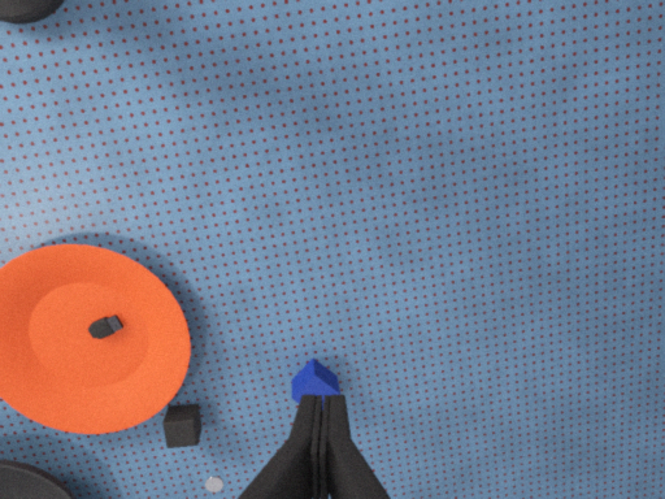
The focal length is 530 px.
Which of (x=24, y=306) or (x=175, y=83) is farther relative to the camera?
(x=24, y=306)

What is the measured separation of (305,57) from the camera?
1.403ft

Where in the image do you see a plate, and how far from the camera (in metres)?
[81, 364], 0.487 metres

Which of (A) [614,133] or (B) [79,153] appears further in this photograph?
(A) [614,133]

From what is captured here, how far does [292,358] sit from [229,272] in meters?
0.105

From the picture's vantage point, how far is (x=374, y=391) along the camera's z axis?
526 mm

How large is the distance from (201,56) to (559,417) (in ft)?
1.625

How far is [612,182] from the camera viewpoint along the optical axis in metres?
0.481

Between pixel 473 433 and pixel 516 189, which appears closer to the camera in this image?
pixel 516 189

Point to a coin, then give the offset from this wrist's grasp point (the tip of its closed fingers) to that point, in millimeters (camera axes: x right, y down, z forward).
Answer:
[214,484], offset (-118, 184, 366)

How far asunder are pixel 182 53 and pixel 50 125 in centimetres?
12.3

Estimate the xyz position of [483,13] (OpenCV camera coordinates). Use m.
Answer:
(0.123, -0.192, 0.429)

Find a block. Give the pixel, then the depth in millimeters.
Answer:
[314, 381], 480 millimeters

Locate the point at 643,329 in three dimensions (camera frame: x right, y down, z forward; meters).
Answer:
(0.314, 0.081, 0.530)

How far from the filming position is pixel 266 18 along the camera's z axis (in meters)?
0.417

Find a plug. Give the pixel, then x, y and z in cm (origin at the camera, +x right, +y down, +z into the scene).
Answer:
(105, 326), at (-20.3, 6.9, 47.0)

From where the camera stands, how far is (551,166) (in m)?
0.472

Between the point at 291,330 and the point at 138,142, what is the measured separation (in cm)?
21.5

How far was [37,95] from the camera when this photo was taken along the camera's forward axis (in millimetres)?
420

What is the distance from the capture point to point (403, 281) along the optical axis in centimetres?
49.3

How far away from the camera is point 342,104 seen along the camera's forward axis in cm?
44.1
